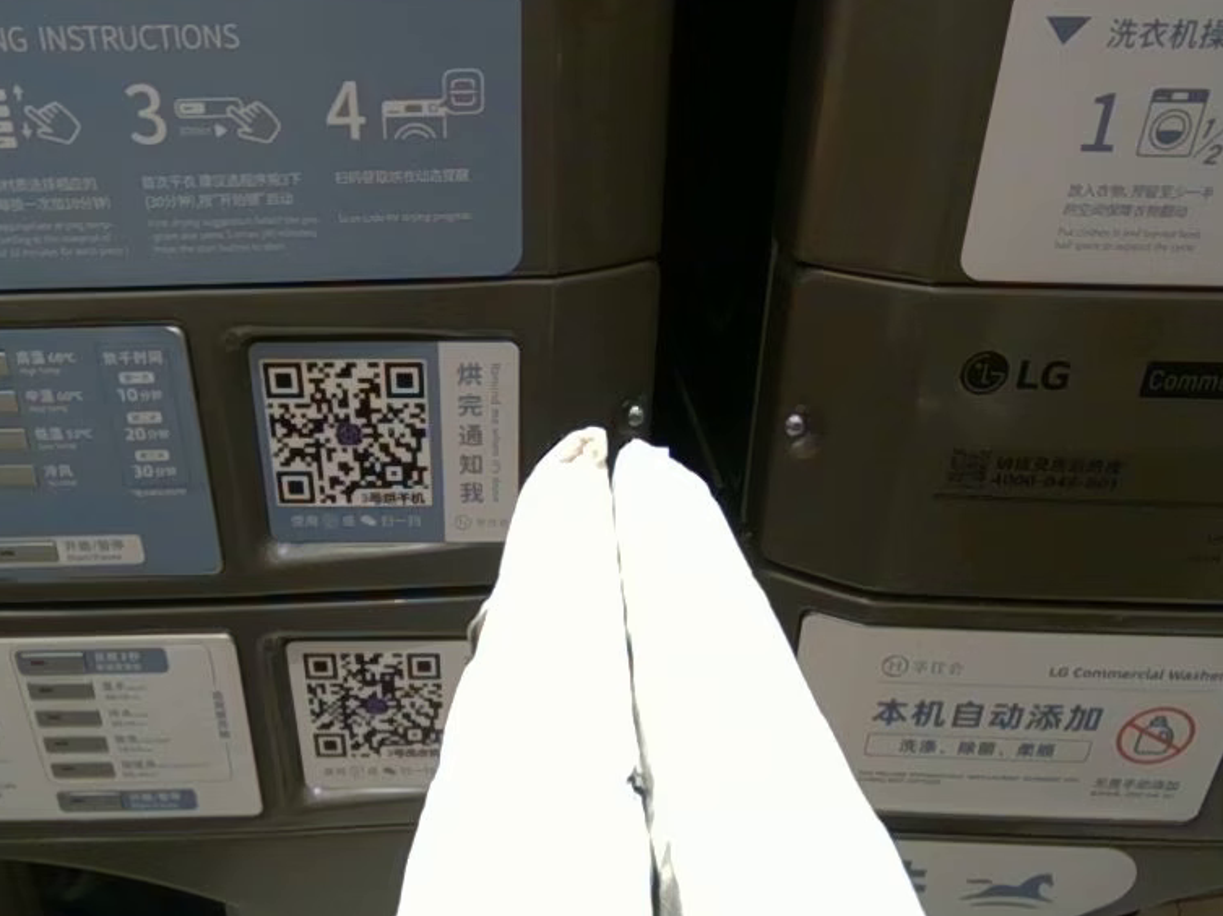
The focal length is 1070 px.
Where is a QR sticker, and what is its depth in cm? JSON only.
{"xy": [350, 406], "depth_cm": 40.8}
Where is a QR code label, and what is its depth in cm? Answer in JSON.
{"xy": [371, 686], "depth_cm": 47.7}
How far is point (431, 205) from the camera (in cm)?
36.8
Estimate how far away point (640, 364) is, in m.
0.43
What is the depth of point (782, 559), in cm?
46.1
